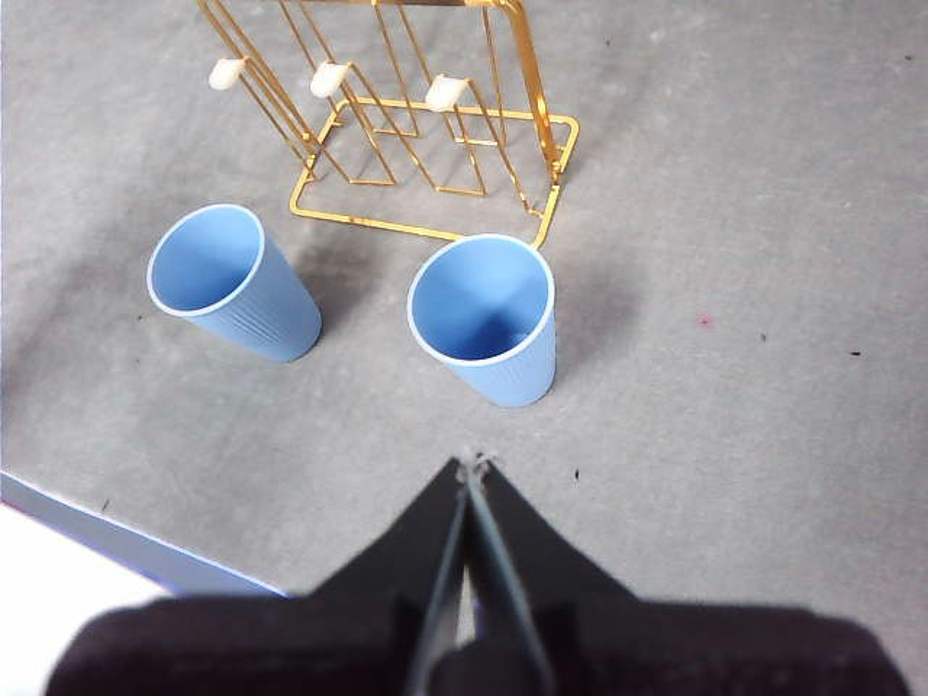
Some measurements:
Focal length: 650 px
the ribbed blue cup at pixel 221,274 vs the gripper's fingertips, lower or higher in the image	higher
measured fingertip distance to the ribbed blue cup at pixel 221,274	40 centimeters
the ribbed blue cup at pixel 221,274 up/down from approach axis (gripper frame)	down 5 centimeters
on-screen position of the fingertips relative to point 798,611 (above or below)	above
